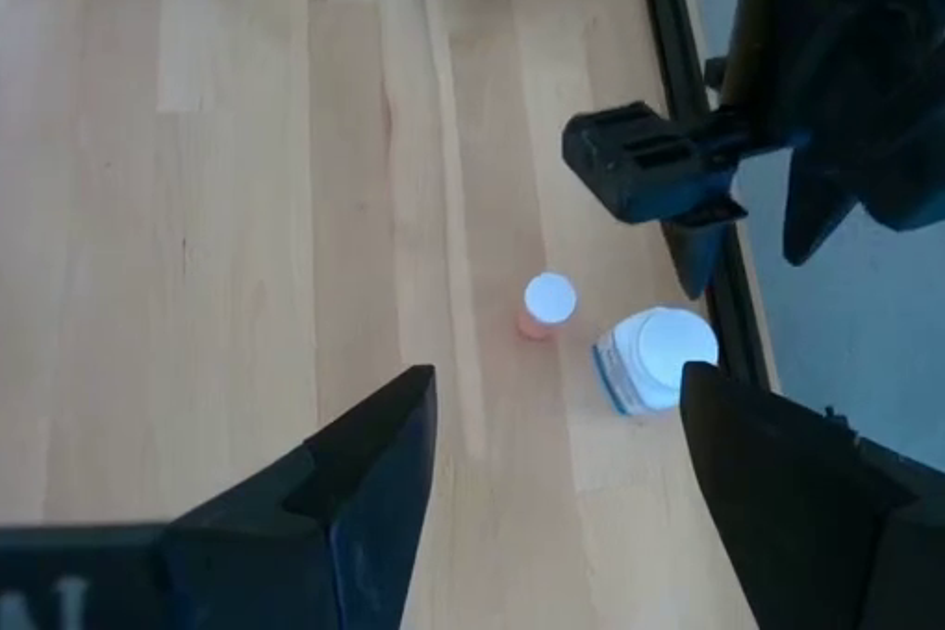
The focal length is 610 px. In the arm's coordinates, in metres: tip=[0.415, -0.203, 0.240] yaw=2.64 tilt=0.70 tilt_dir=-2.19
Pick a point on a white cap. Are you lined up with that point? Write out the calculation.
White cap: at (551, 295)
Where the gripper would land if it went straight down: (486, 468)
Gap right in the picture ≈ 0.027 m
Gap up in the picture ≈ 0.082 m
Picture right, in the arm's axes = (cos(yaw), sin(yaw)) = (cos(2.64), sin(2.64)) = (-0.877, 0.481)
Picture up, in the arm's axes = (-sin(yaw), cos(yaw)) = (-0.481, -0.877)
Move = gap right · picture right + gap up · picture up = 0.027 · (-0.877, 0.481) + 0.082 · (-0.481, -0.877) = (-0.063, -0.059) m
Goal = tip + move = (0.415, -0.203) + (-0.063, -0.059) = (0.352, -0.262) m
Length of the move = √((-0.063)² + (-0.059)²) = 0.086 m
Lined up (within 0.02 m)? 0.086 ≥ 0.02, so no
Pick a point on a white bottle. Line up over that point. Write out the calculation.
White bottle: at (662, 340)
Where the gripper would land if it went straight down: (486, 468)
Gap right in the picture ≈ 0.077 m
Gap up in the picture ≈ 0.055 m
Picture right, in the arm's axes = (cos(yaw), sin(yaw)) = (cos(2.64), sin(2.64)) = (-0.877, 0.481)
Picture up, in the arm's axes = (-sin(yaw), cos(yaw)) = (-0.481, -0.877)
Move = gap right · picture right + gap up · picture up = 0.077 · (-0.877, 0.481) + 0.055 · (-0.481, -0.877) = (-0.094, -0.011) m
Goal = tip + move = (0.415, -0.203) + (-0.094, -0.011) = (0.321, -0.214) m
Length of the move = √((-0.094)² + (-0.011)²) = 0.095 m
Lined up to begin with (within 0.02 m)? 0.095 ≥ 0.02, so no
